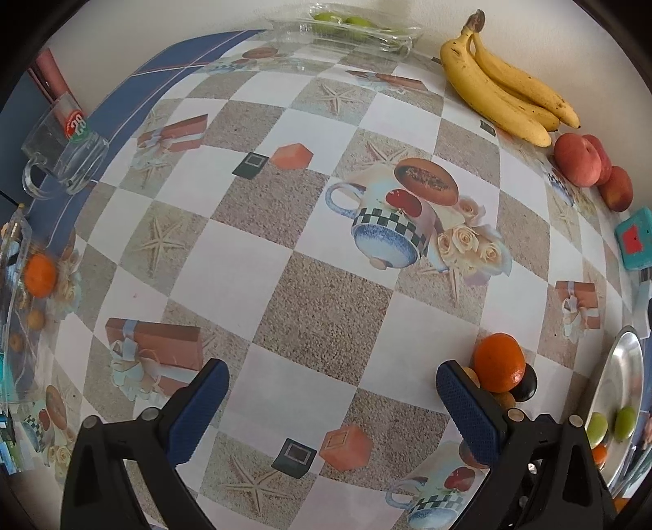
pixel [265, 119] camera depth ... 0.175 m
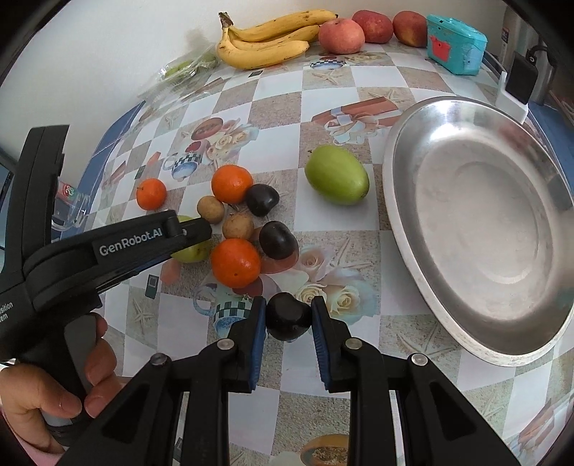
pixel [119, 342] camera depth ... 0.196 m
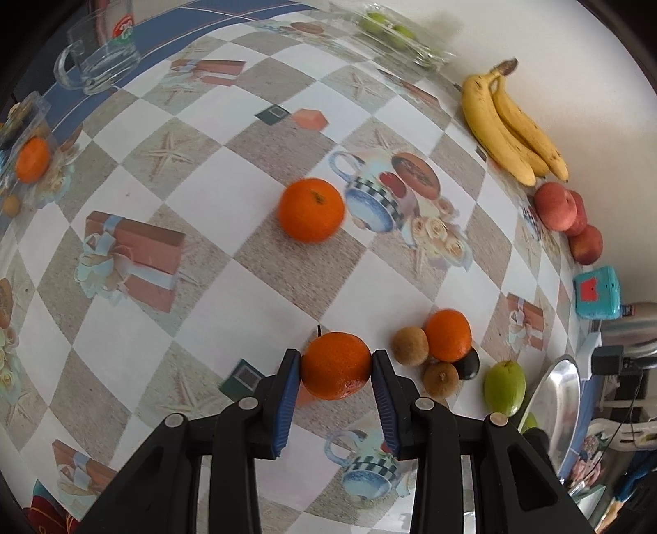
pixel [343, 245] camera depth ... 0.166 m
